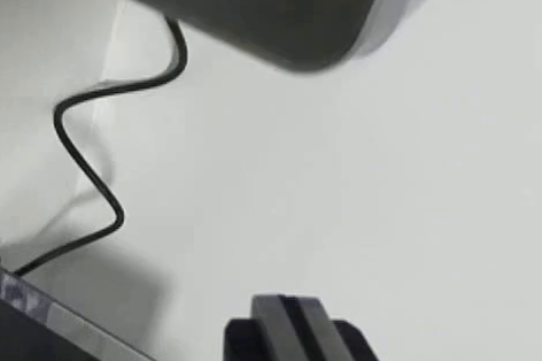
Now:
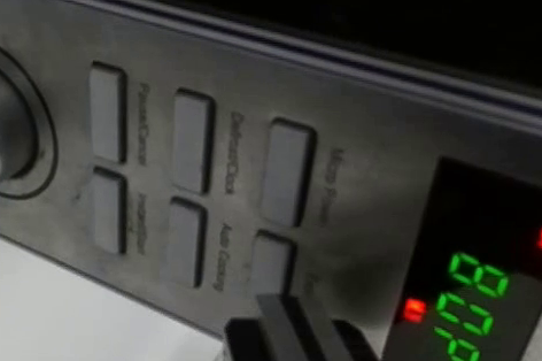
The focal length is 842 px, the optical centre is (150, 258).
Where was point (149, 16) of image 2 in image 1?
out of view
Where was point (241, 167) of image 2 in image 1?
out of view
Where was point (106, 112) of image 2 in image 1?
out of view
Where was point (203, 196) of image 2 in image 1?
out of view
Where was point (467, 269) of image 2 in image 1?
out of view
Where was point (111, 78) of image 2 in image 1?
out of view
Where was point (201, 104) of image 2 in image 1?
out of view
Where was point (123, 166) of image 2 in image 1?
out of view
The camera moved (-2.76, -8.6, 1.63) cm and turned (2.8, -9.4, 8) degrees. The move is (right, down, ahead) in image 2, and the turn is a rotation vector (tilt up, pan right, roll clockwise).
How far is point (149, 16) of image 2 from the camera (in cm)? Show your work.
In image 1: out of view, so can't triangulate
Depth by eye ≈ 16.8 cm
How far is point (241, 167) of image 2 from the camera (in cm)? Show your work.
In image 1: out of view, so can't triangulate
Depth by eye ≈ 17.3 cm
